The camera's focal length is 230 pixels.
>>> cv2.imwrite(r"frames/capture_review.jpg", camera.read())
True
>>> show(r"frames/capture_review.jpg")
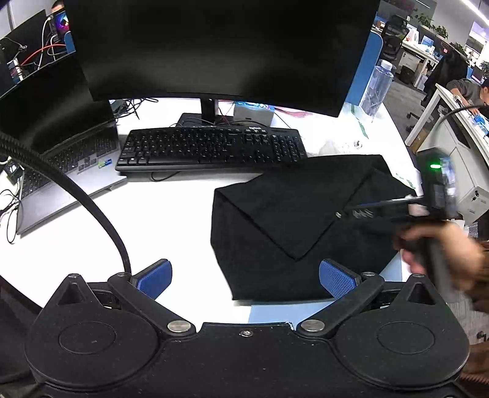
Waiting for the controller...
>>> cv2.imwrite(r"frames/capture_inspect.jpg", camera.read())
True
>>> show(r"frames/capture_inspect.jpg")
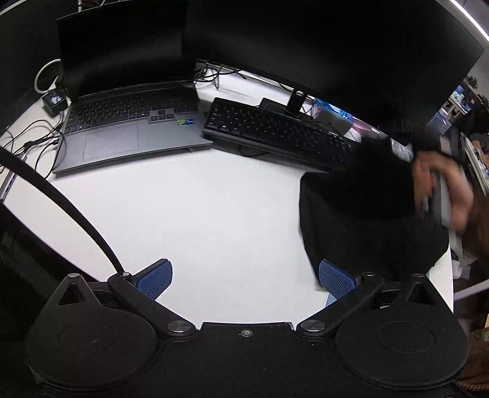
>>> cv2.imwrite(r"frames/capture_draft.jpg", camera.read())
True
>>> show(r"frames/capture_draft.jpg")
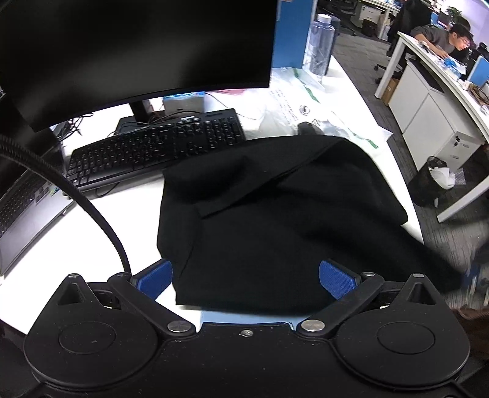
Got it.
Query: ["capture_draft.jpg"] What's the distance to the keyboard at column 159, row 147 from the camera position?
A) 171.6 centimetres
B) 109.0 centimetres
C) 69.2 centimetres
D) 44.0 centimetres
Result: D
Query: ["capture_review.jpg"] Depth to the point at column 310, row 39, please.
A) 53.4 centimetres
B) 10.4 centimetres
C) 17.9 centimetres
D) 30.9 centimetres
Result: D
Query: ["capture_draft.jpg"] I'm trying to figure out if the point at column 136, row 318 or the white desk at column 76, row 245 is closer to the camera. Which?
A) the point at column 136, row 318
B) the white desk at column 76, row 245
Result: A
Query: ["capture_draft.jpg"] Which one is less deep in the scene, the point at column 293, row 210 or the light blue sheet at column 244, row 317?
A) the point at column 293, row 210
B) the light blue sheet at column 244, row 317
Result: B
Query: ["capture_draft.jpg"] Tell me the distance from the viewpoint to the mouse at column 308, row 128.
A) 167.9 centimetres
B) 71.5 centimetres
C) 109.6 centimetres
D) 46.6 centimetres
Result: D
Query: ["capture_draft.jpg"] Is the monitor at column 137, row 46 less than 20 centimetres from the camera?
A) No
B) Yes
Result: A
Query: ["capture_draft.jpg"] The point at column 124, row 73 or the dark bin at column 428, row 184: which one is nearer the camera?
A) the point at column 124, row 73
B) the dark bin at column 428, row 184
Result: A
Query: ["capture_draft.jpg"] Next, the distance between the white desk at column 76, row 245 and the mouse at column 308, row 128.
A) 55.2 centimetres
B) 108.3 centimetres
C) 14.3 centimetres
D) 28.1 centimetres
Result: A
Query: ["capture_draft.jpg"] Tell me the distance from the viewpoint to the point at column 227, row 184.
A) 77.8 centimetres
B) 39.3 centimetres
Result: B
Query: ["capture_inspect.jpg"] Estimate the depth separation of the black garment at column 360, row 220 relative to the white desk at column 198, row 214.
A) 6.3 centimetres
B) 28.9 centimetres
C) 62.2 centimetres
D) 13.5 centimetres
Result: A
